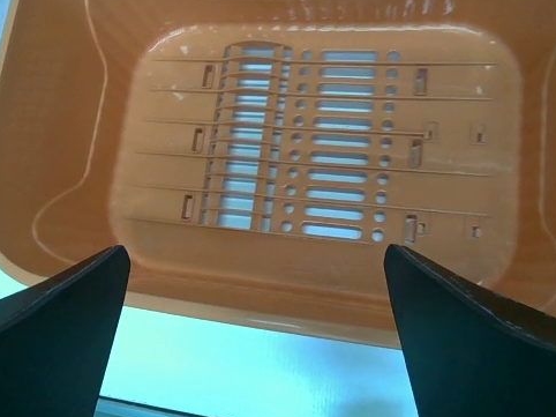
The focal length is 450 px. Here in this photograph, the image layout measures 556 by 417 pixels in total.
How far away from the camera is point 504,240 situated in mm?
355

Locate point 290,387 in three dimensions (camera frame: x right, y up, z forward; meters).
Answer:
(0.010, -0.152, 0.384)

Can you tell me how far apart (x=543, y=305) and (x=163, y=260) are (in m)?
0.293

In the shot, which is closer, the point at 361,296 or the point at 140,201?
the point at 361,296

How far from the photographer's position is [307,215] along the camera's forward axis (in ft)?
1.282

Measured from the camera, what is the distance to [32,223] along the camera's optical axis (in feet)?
1.034

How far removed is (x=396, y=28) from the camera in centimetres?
40.4

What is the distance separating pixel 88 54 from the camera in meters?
0.373

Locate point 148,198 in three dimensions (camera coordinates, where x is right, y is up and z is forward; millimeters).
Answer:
(-121, 10, 416)

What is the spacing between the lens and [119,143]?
42.3 cm

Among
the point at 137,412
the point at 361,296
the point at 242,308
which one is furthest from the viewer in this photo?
the point at 137,412

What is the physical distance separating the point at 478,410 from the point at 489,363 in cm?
1.2

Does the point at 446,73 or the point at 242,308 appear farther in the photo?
the point at 446,73

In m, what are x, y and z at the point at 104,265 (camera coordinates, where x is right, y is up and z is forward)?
(-0.050, -0.016, 0.128)

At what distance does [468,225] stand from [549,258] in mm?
81

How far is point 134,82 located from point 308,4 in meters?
0.182

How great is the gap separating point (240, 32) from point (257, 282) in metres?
0.237

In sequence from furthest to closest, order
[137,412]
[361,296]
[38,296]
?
[137,412] → [361,296] → [38,296]

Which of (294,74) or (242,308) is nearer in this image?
(242,308)

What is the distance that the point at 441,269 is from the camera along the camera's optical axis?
0.121m

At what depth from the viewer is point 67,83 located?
354 mm

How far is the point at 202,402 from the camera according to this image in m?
0.394

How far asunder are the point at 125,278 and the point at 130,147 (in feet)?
0.996
